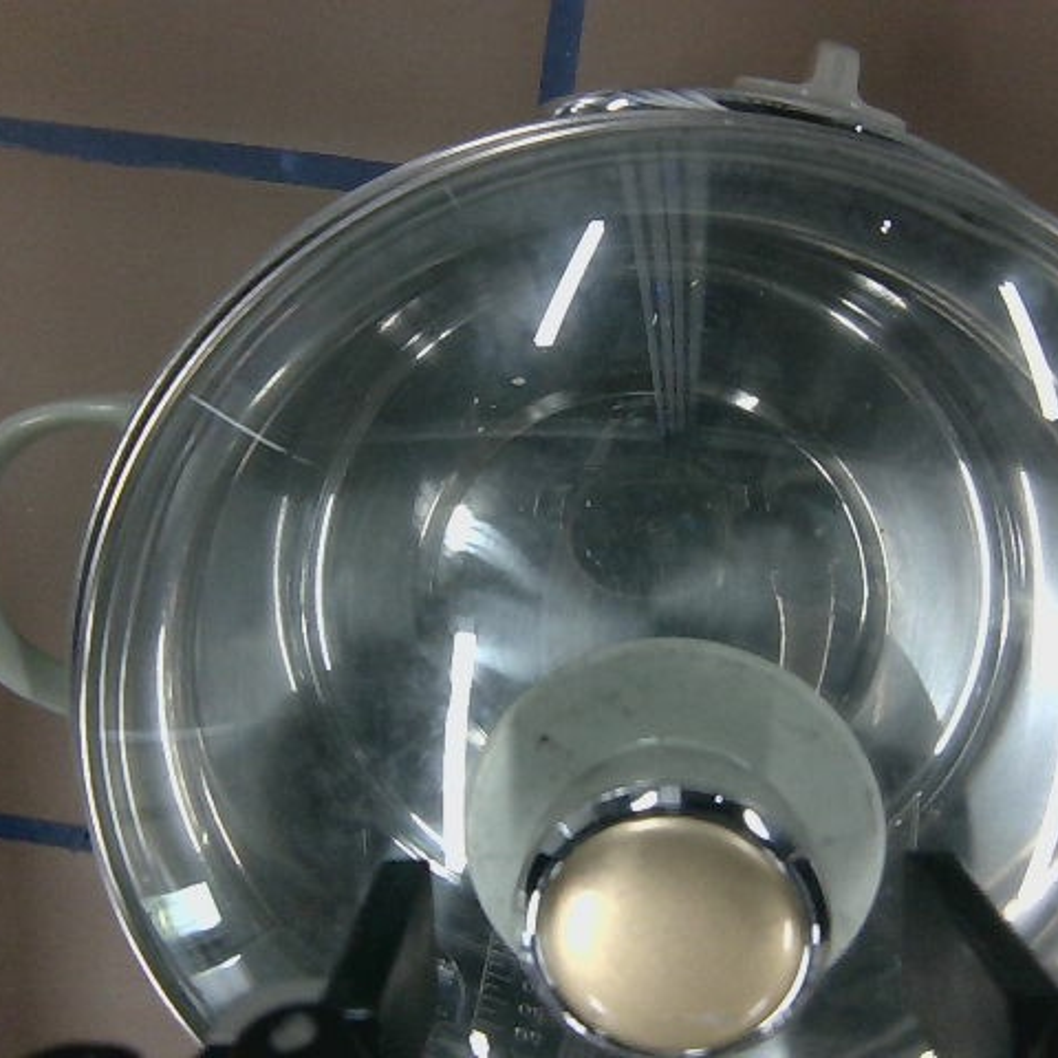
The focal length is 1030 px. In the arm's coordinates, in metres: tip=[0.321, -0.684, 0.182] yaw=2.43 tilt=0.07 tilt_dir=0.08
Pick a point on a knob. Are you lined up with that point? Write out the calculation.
Knob: pixel (673, 937)
Spot straight below the gripper: (664, 898)
Offset right in the image ≈ 0.001 m
Offset up in the image ≈ 0.003 m
Image right, in the arm's axes = (cos(yaw), sin(yaw)) = (cos(2.43), sin(2.43)) = (-0.757, 0.653)
Image up, in the arm's axes = (-sin(yaw), cos(yaw)) = (-0.653, -0.757)
Move = offset right * image right + offset up * image up = 0.001 * (-0.757, 0.653) + 0.003 * (-0.653, -0.757) = (-0.003, -0.002) m
New position = tip + move = (0.321, -0.684) + (-0.003, -0.002) = (0.318, -0.686) m
Distance to move = sqrt((-0.003)^2 + (-0.002)^2) = 0.004 m
Lined up (within 0.02 m)? 0.004 < 0.02, so yes
